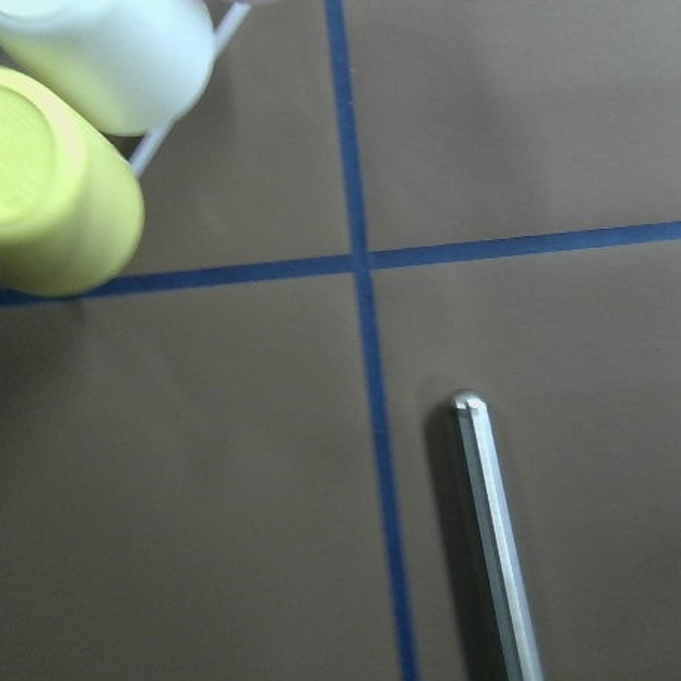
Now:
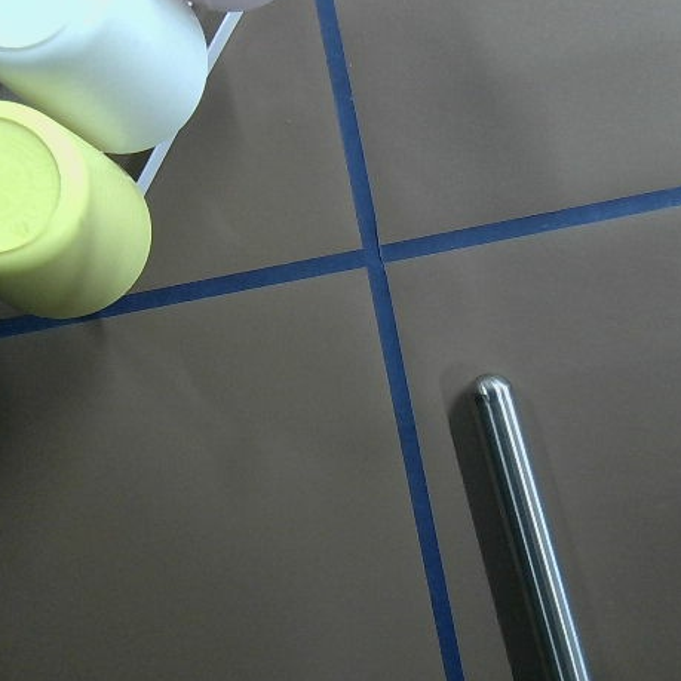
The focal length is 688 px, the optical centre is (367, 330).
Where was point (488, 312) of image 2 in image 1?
[470, 328]
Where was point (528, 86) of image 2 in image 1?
[528, 110]
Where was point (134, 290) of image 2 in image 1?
[120, 274]
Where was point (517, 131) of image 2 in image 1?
[513, 152]
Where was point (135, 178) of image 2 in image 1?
[130, 161]
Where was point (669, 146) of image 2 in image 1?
[659, 181]
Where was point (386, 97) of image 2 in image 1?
[388, 106]
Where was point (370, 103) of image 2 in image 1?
[371, 110]
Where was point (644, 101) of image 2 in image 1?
[639, 136]
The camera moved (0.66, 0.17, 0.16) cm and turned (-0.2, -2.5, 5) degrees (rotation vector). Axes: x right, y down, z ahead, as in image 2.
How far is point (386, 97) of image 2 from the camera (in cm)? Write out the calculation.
Match in image 1: (388, 106)
Lens distortion: small
With the camera's turn undone = (388, 106) rotated by (0.2, 2.5, -5) degrees = (398, 101)
Shift in x = 398 − 386 = 12 px
Pixels from centre = 398 − 367 = 31 px
Depth = (focal length × move right − pixels from centre × move ahead) / shift = (688 × 0.66 − 31 × 0.16) / 12 = (454.08 − 4.96) / 12 = 449.12 / 12 = 37.4 cm
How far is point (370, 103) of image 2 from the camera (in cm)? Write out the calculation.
Match in image 1: (371, 110)
Lens distortion: small
With the camera's turn undone = (371, 110) rotated by (0.2, 2.5, -5) degrees = (382, 106)
Shift in x = 382 − 370 = 12 px
Pixels from centre = 382 − 367 = 15 px
Depth = (focal length × move right − pixels from centre × move ahead) / shift = (688 × 0.66 − 15 × 0.16) / 12 = (454.08 − 2.4) / 12 = 451.68 / 12 = 37.6 cm
